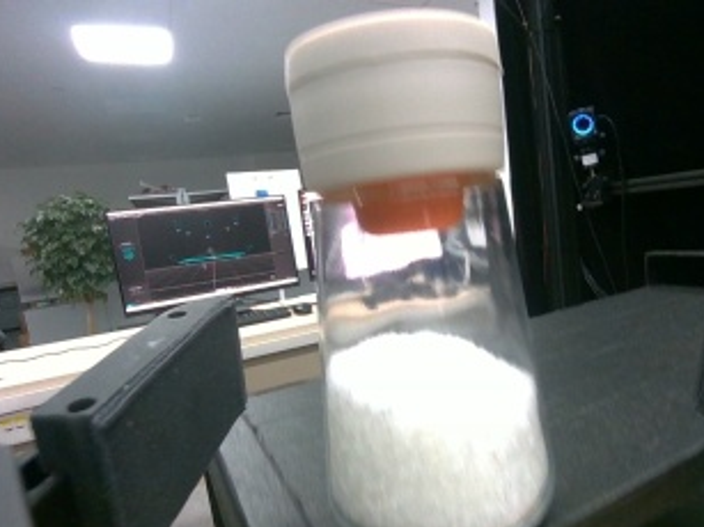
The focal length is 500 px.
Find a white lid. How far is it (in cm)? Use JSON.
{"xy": [393, 69], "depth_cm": 11.5}
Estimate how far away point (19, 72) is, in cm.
330.1
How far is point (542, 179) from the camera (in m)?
1.332
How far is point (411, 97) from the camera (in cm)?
11.5
